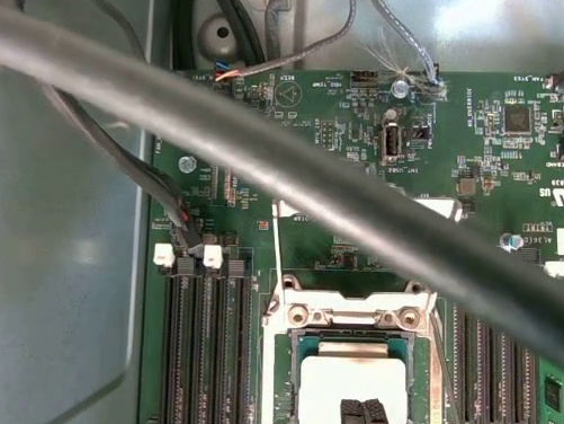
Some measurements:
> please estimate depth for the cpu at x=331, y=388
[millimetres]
177 millimetres.
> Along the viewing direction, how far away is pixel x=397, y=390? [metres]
0.18 metres.
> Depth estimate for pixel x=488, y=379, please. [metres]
0.18 metres.
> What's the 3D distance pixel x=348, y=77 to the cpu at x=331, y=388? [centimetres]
13 centimetres.
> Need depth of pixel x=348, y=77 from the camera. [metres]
0.20 metres.
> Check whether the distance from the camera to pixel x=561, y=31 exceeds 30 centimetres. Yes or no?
No.
